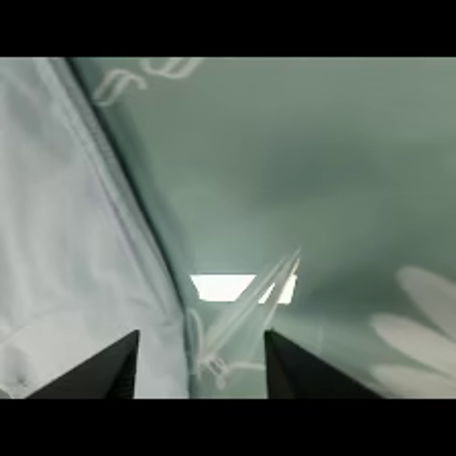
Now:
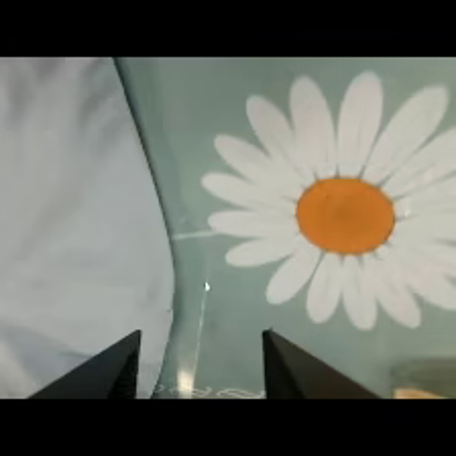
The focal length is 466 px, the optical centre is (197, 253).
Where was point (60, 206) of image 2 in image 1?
[165, 304]
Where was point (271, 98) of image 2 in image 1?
out of view
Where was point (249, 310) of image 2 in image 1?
out of view
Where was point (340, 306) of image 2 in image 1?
out of view
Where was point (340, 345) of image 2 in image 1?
out of view
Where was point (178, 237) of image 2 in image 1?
hidden
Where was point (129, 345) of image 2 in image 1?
on the gripper
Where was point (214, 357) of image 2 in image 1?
out of view
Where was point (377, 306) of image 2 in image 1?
out of view
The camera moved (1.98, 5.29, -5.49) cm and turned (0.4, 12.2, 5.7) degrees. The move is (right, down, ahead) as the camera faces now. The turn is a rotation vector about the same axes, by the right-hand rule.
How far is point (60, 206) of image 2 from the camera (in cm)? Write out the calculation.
Same point in image 1: (165, 304)
Lens distortion: small
Corrected for the turn = (165, 304) rotated by (-0.4, -12.2, -5.7) degrees = (68, 317)
Parallax in y = 317 - 206 = 111 px
Pixels from centre = 317 - 253 = 64 px
Depth = (focal length * move down - pixels from centre * move ahead) / parallax = (466 * 5.29 - 64 * (-5.49)) / 111 = (2465.14 - (-351.36)) / 111 = 2816.5 / 111 = 25.4 cm
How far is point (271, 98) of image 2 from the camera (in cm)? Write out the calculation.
Same point in image 1: out of view, so can't triangulate
Depth by eye: about 18.4 cm
